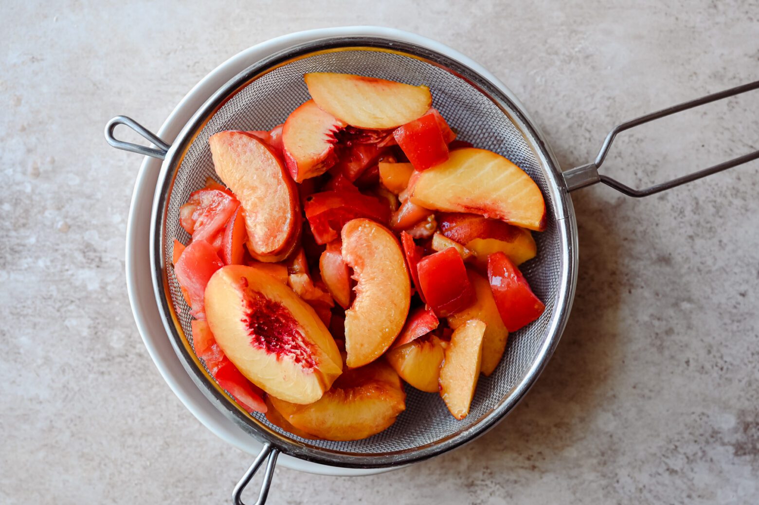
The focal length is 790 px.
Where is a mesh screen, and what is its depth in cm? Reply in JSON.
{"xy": [473, 129], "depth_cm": 40.2}
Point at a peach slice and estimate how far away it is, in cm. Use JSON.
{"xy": [373, 289], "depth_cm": 35.5}
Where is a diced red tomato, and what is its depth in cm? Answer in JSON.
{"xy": [341, 212], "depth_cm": 36.3}
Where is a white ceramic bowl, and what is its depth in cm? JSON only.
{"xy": [141, 236], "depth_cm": 38.3}
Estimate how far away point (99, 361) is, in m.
0.420
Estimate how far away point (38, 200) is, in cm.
42.3
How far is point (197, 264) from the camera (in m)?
0.356
